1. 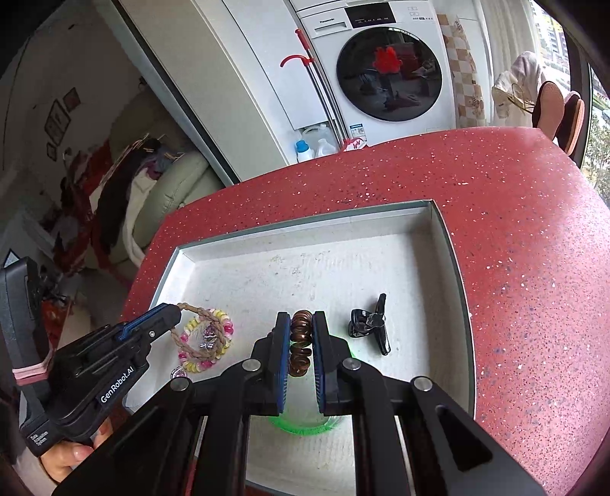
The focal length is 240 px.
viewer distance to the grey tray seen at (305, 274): 21.1 centimetres
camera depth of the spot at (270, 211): 29.3 centimetres
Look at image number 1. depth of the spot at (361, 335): 15.4 centimetres
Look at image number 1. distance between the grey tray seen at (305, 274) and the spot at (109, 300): 212.1 centimetres
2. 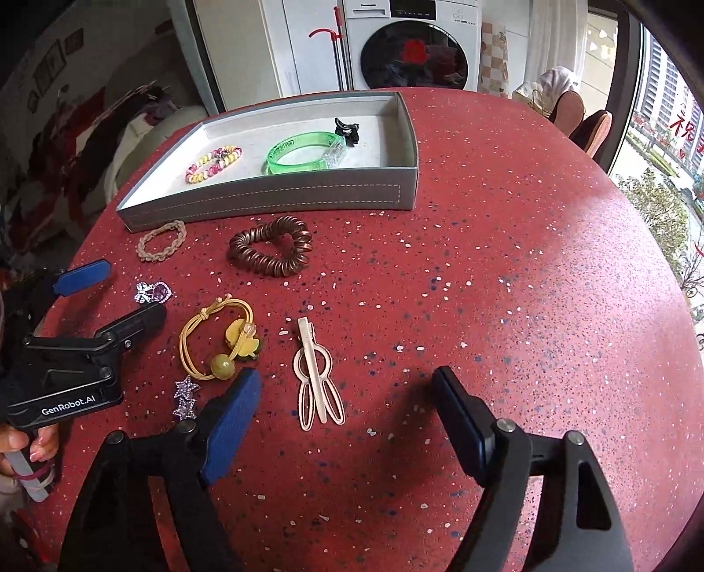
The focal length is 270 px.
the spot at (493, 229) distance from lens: 16.9 centimetres
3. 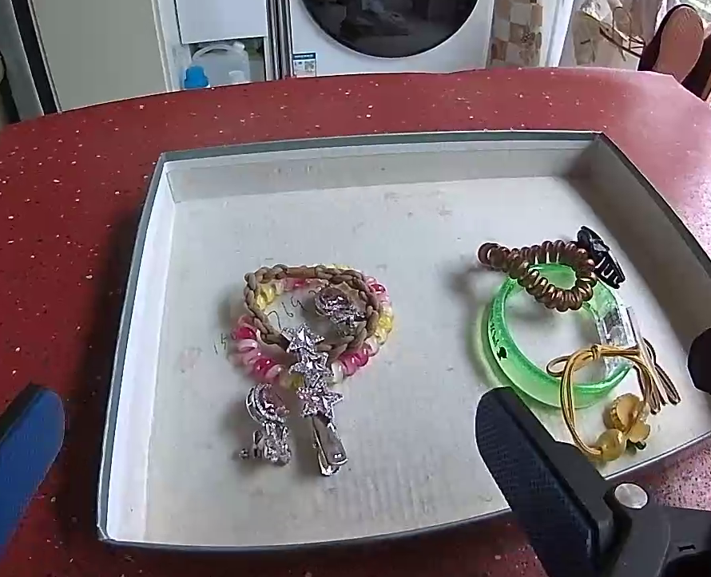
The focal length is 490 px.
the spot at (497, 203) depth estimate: 29.2 centimetres
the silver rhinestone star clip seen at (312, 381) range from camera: 18.9 centimetres
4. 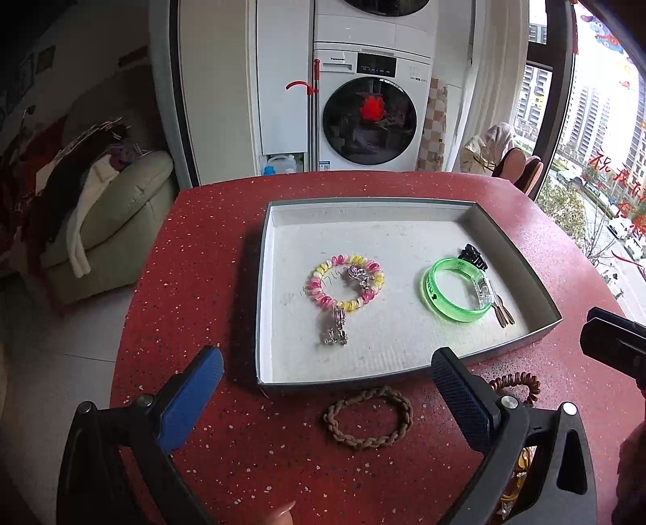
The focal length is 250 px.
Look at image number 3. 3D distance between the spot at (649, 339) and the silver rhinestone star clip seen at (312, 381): 17.7 centimetres
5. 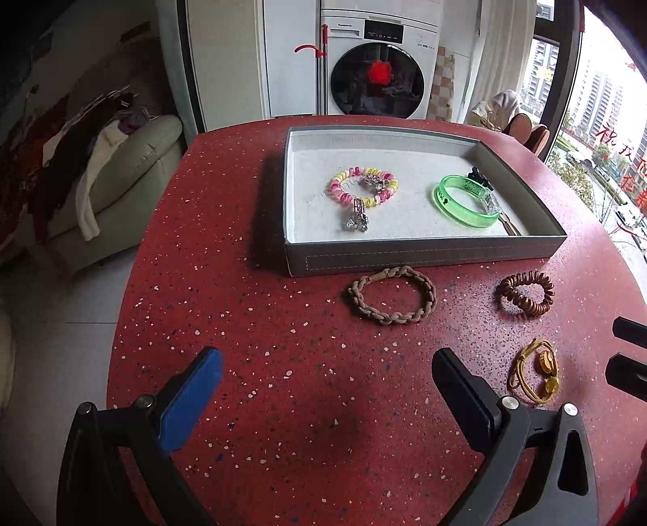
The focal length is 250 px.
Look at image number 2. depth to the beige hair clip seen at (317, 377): 12.7 centimetres
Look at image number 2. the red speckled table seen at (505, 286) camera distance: 14.4 centimetres
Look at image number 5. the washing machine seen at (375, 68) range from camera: 88.9 centimetres
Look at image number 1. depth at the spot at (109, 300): 151.7 centimetres
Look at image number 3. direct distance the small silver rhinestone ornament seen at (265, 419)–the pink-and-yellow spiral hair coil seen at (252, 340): 4.0 centimetres
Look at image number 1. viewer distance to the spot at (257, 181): 36.0 centimetres
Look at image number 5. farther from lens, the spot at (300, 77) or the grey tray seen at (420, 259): The spot at (300, 77)
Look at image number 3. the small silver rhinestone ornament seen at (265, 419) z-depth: 17.8 centimetres
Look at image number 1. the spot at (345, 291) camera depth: 18.5 centimetres
